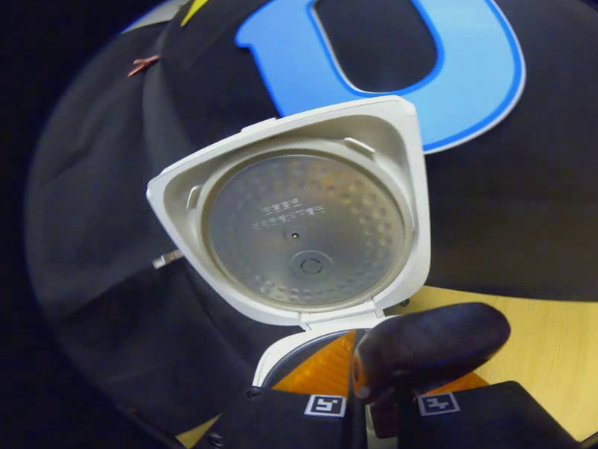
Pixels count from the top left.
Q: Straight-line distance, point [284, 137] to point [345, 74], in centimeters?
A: 11.2 cm.
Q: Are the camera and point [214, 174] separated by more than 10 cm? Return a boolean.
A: True
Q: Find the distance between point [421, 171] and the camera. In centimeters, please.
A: 15.0 cm.
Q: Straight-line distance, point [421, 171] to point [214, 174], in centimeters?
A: 15.4 cm.
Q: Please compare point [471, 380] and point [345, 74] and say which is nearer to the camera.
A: Point [471, 380].
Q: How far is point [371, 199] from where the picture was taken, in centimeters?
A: 17.3 cm.
